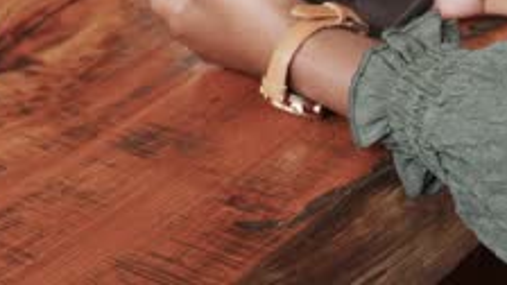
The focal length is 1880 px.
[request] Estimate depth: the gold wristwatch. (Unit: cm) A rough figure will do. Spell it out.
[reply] Eighty-seven centimetres.
